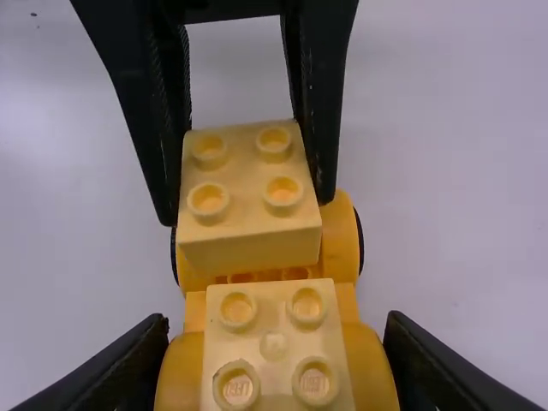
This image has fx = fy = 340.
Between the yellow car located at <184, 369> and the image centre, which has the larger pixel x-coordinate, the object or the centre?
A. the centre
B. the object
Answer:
A. the centre
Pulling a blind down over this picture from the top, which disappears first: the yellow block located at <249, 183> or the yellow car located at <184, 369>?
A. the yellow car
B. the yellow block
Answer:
B. the yellow block
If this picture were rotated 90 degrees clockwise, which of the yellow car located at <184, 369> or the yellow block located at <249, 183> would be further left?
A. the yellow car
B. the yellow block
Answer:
A. the yellow car
